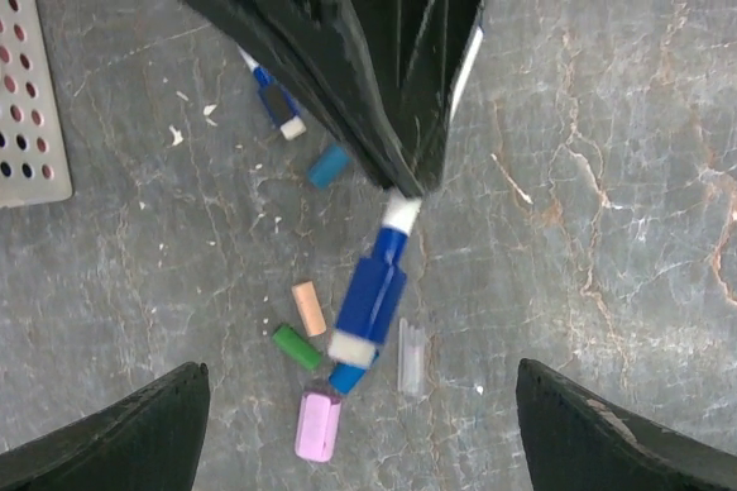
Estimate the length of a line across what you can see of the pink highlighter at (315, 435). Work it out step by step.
Real span ≈ 4.2 cm
Edges: (311, 461), (322, 393)
Span in the image = √((322 − 311)² + (461 − 393)²) = 69 px
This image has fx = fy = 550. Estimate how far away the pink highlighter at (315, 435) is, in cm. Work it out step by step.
Distance = focal length × real span ÷ span in the image = 550 × 4.2 ÷ 69 = 33.5 cm
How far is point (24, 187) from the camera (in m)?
0.285
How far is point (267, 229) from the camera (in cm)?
31.6
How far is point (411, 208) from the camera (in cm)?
16.2
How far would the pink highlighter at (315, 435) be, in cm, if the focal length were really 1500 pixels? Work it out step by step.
Distance = focal length × real span ÷ span in the image = 1500 × 4.2 ÷ 69 = 91.3 cm
